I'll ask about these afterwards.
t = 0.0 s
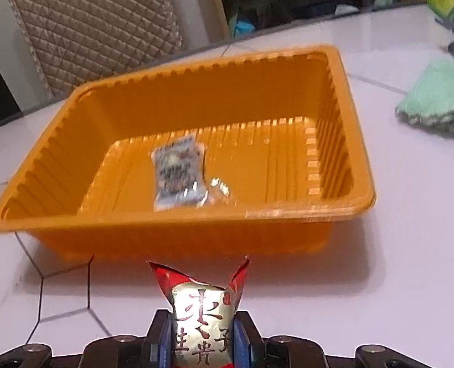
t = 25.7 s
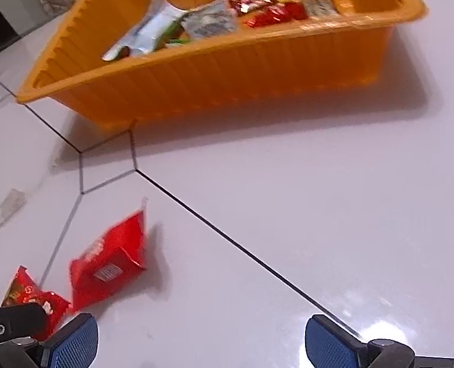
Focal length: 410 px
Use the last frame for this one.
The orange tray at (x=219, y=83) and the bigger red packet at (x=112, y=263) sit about 0.138 m from each other.
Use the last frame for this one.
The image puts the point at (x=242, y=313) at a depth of 0.200 m.
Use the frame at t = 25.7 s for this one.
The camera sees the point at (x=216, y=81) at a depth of 0.268 m.
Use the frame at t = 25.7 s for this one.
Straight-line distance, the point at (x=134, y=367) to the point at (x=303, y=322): 0.091 m.
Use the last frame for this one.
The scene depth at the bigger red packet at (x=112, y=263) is 0.207 m.
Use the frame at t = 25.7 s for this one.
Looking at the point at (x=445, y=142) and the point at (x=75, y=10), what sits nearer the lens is the point at (x=445, y=142).
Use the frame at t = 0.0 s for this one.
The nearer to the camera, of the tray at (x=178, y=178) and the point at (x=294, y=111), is the tray at (x=178, y=178).
